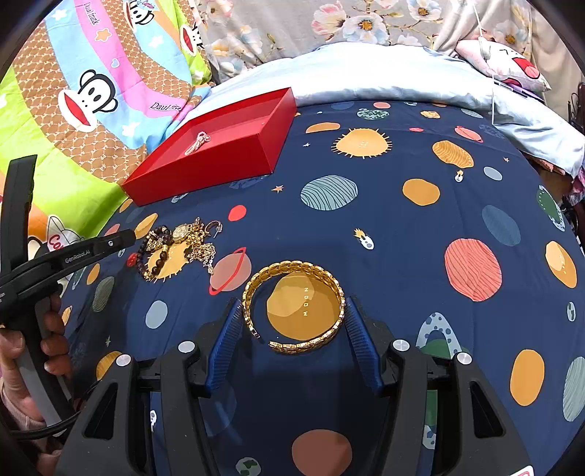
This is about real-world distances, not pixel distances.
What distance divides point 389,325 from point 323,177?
0.485 ft

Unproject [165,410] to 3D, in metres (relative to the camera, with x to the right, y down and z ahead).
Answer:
(-0.036, 0.046, 0.044)

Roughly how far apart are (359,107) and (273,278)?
336mm

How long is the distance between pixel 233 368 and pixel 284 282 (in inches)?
2.53

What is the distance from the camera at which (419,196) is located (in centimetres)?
16.3

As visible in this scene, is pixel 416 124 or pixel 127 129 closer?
pixel 416 124

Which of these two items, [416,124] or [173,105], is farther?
[173,105]

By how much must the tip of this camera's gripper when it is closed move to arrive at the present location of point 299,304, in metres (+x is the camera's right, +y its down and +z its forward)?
(0.002, -0.002, 0.004)

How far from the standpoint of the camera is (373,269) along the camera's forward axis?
0.135 metres

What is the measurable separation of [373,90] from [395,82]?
5.7 centimetres

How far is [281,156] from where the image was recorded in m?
0.257

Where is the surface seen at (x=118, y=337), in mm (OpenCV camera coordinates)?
(-160, 82, 147)

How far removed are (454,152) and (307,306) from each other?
9.17 inches

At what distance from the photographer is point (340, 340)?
0.370 ft

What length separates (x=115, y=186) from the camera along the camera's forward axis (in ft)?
1.117

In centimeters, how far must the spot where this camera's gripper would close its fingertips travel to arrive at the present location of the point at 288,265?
2.9

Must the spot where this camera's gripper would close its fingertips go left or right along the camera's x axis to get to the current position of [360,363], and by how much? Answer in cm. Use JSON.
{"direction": "right", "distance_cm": 2.7}

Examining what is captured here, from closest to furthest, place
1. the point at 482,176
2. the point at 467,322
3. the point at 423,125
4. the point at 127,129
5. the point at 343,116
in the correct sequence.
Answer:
the point at 467,322
the point at 482,176
the point at 423,125
the point at 343,116
the point at 127,129

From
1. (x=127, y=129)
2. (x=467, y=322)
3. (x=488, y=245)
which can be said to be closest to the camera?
(x=467, y=322)

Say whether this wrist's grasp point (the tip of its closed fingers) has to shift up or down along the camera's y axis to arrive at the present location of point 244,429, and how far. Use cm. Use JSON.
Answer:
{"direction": "down", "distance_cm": 6.2}

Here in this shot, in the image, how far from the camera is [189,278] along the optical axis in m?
0.171

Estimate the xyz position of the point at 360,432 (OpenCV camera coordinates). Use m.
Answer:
(0.032, 0.090, 0.078)

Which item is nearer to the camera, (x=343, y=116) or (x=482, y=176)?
(x=482, y=176)

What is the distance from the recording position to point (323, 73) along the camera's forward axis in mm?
467

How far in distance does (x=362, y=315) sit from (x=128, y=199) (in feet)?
1.447

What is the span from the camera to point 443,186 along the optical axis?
163mm

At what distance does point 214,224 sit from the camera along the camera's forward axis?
20.6 cm
